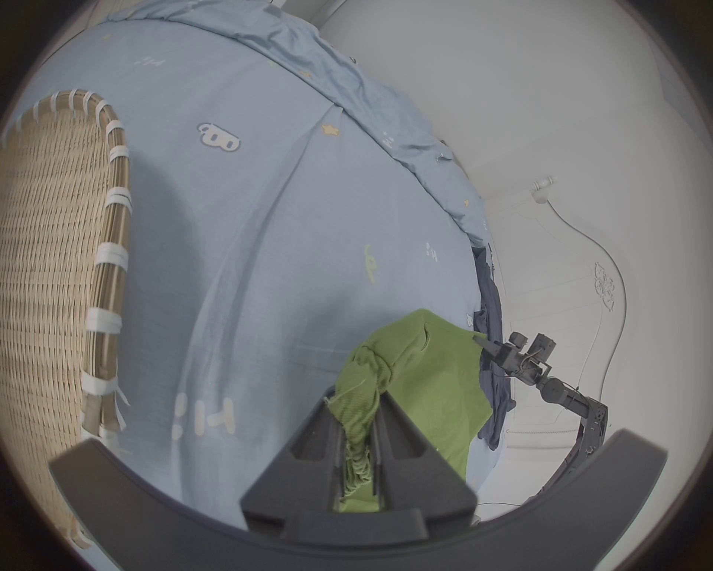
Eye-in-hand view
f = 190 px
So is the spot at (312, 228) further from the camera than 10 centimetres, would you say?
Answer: Yep.
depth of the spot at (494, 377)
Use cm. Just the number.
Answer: 54.0
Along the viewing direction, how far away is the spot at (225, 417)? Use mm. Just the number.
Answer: 103
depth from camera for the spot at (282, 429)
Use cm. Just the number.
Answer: 12.7
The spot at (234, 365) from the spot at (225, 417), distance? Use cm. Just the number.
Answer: 3.9
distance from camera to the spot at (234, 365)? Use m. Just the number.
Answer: 0.118
